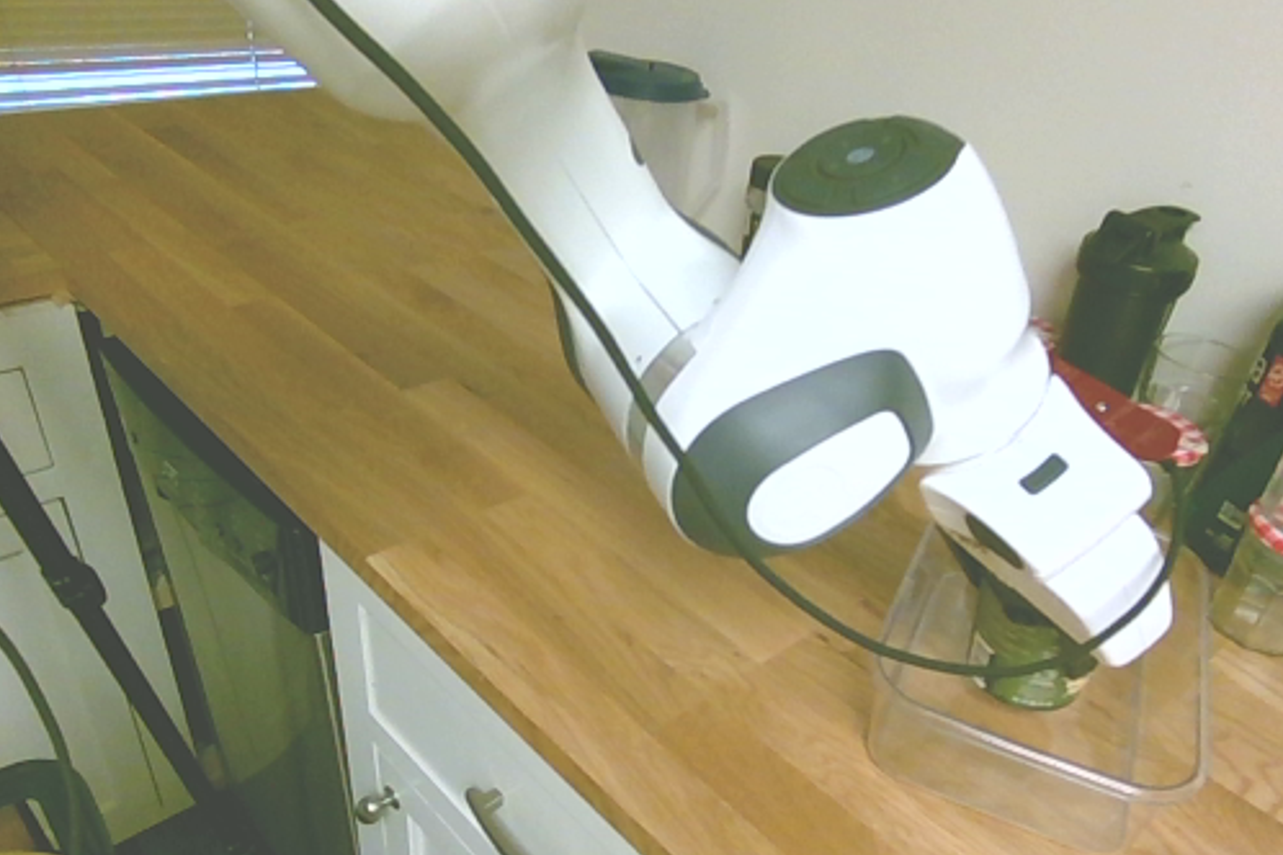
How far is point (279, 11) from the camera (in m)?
0.249
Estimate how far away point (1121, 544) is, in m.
0.432
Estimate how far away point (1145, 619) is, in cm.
45.0
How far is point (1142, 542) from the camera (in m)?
0.431
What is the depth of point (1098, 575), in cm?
43.2
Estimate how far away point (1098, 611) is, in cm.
43.7
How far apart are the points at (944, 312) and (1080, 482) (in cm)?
10.5
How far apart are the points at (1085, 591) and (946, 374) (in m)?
0.118
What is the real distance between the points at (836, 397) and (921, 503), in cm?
11.9
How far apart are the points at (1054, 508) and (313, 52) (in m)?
0.322
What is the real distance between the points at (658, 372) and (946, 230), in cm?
12.0
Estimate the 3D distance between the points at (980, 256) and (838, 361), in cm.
6.3
